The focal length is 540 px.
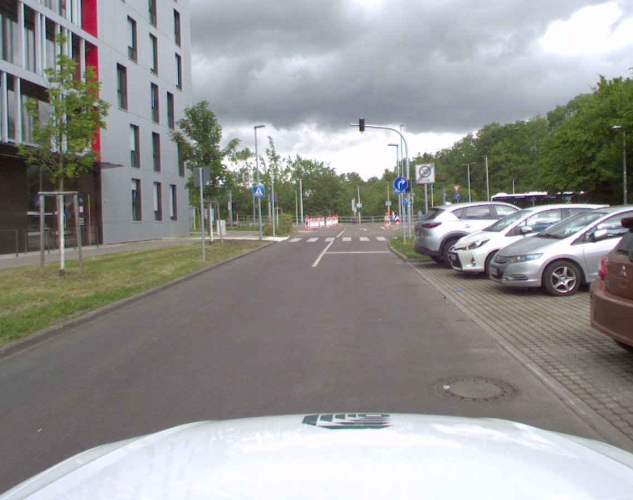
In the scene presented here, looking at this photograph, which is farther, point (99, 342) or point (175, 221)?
point (175, 221)

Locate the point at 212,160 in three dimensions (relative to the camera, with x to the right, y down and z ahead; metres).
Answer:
(-4.53, -3.92, 23.52)

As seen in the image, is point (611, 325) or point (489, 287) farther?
point (489, 287)

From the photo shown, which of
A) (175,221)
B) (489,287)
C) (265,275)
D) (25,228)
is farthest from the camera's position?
(175,221)

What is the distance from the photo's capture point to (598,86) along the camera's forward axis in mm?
22865

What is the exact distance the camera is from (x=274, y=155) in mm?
39832

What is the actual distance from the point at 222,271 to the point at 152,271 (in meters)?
1.87

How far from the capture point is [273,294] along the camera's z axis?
10437 millimetres

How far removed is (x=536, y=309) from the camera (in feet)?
25.5

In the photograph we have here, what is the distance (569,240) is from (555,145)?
54.6ft

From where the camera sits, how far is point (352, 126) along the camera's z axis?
25.7 metres

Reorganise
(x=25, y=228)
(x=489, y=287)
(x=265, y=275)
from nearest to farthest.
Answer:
(x=489, y=287), (x=265, y=275), (x=25, y=228)

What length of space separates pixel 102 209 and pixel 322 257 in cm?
1186

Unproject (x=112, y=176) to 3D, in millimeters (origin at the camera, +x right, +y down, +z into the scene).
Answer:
(-9743, -3549, 25938)

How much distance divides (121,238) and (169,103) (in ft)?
35.4

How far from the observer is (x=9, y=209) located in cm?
1904

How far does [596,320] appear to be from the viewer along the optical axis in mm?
4933

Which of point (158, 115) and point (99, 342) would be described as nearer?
point (99, 342)

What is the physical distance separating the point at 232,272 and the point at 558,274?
8.44 m

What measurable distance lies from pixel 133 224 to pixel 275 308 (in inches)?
836

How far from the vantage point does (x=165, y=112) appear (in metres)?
32.1

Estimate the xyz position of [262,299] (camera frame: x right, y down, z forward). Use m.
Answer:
(-0.95, 0.86, 9.77)

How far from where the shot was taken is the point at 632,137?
1765 centimetres
